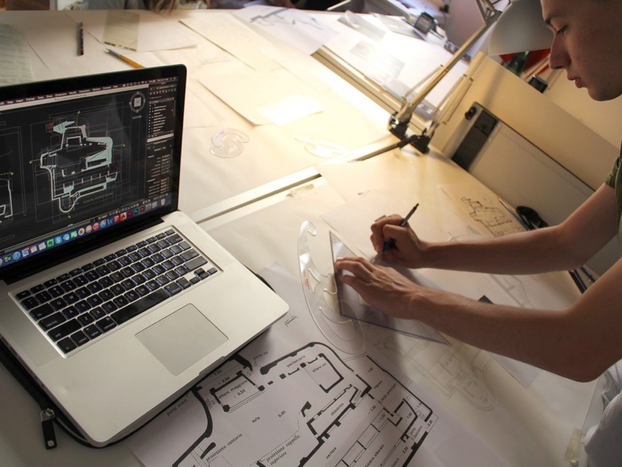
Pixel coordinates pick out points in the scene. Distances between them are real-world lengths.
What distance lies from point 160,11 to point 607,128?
4.67 feet

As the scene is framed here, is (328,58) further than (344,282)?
Yes

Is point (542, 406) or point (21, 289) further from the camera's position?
point (542, 406)

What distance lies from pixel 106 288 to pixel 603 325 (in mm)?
702

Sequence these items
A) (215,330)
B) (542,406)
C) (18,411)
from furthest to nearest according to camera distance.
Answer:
(542,406) → (215,330) → (18,411)

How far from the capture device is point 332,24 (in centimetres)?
184

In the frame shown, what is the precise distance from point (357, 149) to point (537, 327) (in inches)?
29.0

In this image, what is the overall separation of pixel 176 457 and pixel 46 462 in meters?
0.14

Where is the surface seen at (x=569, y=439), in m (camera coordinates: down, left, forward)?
(0.35, -0.44, 0.77)

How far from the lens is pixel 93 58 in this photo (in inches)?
46.3

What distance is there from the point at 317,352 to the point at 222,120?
702mm

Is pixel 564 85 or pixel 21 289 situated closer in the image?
pixel 21 289

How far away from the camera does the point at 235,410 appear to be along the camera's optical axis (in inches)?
24.0

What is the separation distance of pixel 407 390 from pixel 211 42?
49.1 inches

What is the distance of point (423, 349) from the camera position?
81 cm

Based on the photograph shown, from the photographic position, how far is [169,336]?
614mm

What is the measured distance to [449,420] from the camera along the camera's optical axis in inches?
28.0

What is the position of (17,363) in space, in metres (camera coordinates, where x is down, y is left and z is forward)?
(0.16, 0.36, 0.55)

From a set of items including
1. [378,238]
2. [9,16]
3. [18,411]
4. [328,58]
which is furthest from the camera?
[328,58]

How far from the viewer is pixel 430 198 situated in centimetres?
125

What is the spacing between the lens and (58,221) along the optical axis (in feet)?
1.98

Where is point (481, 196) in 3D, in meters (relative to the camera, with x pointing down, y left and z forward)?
(-0.11, -0.50, 1.34)

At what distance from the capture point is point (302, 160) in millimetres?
1175
